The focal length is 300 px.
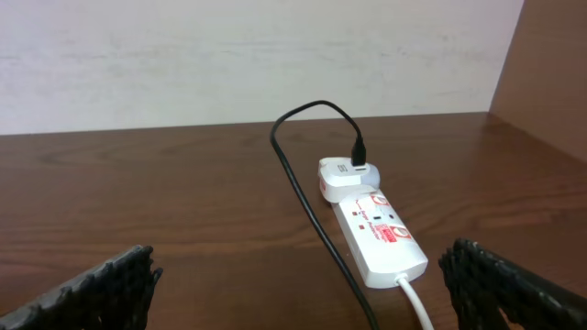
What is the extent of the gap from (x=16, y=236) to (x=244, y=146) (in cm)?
31.8

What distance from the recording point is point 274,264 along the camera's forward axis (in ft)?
0.98

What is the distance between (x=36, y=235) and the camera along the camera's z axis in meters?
0.34

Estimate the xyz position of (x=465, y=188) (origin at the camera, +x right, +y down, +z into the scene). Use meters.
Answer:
(0.245, 0.035, 0.414)

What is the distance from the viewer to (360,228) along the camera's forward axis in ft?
1.03

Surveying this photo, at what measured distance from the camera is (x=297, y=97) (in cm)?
60.6

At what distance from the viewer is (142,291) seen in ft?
0.30

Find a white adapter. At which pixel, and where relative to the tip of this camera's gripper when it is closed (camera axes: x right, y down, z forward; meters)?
(347,176), offset (0.069, -0.019, 0.271)

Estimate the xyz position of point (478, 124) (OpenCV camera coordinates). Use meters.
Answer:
(0.386, -0.081, 0.608)

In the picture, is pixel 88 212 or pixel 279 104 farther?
pixel 279 104

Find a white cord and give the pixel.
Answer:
(415,302)

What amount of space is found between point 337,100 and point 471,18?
0.30 m

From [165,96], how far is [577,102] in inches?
28.00

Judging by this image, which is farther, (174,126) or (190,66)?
(174,126)

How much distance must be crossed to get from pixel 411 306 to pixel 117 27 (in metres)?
0.58

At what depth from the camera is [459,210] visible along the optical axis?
0.37 m

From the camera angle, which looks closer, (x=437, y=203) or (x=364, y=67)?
(x=437, y=203)

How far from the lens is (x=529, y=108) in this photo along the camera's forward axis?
1.873 feet

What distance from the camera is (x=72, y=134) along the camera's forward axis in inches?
22.25
